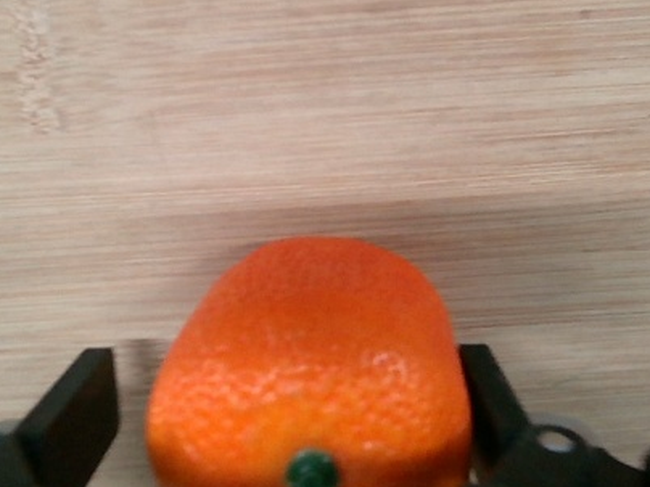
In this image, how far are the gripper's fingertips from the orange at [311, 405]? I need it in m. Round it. 0.06 m
